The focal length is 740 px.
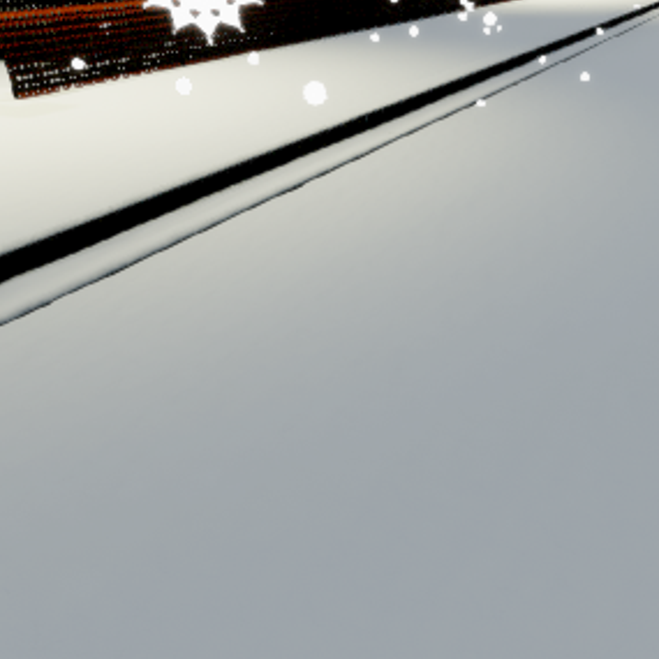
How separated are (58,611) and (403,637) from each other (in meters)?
1.17

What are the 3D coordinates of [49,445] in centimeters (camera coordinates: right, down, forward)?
(-120, 52, 363)

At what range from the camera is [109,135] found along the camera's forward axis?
8.14 m

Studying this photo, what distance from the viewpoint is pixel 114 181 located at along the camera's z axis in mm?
6525

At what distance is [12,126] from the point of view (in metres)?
8.79

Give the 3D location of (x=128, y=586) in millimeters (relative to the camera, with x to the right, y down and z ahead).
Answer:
(-669, 900, 2762)

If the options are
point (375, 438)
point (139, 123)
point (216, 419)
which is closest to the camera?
point (375, 438)

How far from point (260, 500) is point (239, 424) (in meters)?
0.57

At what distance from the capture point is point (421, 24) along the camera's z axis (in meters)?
17.3

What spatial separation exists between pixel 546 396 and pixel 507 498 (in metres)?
0.79

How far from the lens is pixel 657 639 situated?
7.15 ft

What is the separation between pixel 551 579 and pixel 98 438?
215 centimetres

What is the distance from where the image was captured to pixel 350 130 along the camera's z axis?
832 centimetres

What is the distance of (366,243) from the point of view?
5569 mm

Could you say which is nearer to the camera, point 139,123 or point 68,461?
point 68,461

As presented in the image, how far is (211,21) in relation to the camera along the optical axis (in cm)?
90

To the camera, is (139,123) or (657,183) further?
(139,123)

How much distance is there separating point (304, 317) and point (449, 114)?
19.2 feet

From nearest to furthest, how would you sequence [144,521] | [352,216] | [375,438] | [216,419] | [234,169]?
[144,521] → [375,438] → [216,419] → [352,216] → [234,169]

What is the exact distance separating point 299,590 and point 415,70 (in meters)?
9.88

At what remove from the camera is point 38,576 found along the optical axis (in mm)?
2863

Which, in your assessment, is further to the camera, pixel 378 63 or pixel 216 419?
pixel 378 63

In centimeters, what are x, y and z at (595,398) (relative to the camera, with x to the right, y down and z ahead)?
(130, 34, 341)
